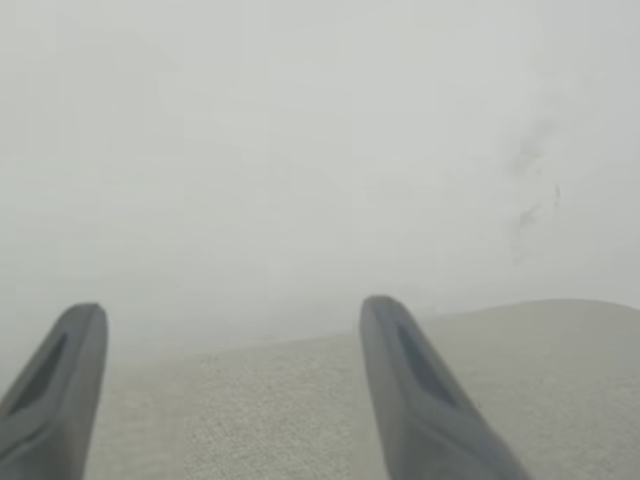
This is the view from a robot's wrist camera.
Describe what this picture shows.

Two grey gripper fingers are open in front of a beige, textured surface, with a plain pale wall behind it.

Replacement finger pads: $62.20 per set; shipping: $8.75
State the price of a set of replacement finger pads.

A set of replacement finger pads costs $62.20.

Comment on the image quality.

Soft, hazy and low in contrast

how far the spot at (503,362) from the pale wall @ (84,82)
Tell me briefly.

37 cm or so.

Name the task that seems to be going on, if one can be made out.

No clear task; the gripper is empty

